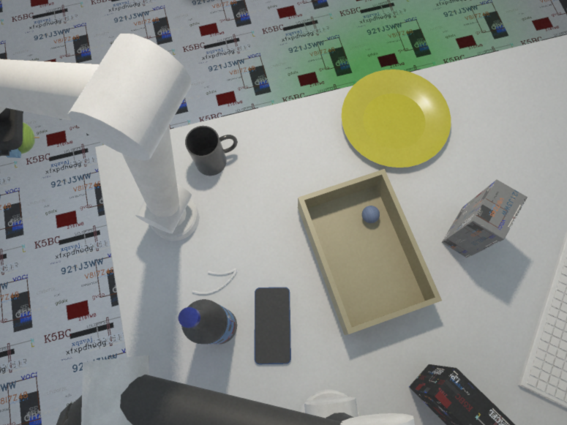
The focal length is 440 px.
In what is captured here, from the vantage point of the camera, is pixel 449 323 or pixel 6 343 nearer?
pixel 449 323

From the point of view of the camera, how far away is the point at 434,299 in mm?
887

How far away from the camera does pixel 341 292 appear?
0.966 meters

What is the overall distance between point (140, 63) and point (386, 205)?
70.9 cm

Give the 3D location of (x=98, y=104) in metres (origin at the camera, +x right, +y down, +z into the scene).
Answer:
(-0.163, -0.095, 0.393)

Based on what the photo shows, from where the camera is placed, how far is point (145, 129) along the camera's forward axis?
0.410 metres

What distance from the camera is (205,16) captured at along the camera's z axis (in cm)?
203.6

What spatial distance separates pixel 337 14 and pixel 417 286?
1.503 meters

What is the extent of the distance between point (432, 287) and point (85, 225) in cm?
138.7

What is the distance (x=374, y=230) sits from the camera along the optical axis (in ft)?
3.295

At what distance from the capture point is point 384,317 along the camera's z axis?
879 mm

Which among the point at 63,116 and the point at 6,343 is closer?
the point at 63,116

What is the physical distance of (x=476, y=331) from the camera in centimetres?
94.0

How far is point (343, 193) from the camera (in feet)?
3.296

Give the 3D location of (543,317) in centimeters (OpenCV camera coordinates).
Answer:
(54.9, 22.0, 93.2)

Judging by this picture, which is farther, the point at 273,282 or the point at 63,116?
the point at 273,282

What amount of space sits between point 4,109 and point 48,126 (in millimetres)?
1268
